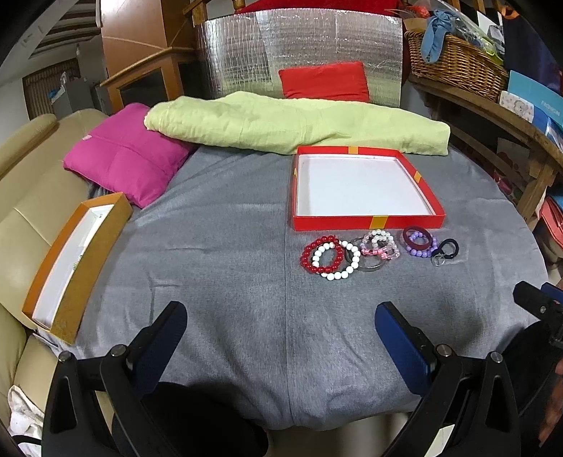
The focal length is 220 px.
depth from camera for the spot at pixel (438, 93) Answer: Around 25 inches.
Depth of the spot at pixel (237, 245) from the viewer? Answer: Maybe 13 inches.
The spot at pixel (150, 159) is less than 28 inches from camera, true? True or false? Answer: true
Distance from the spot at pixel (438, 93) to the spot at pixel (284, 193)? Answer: It's about 35 inches.
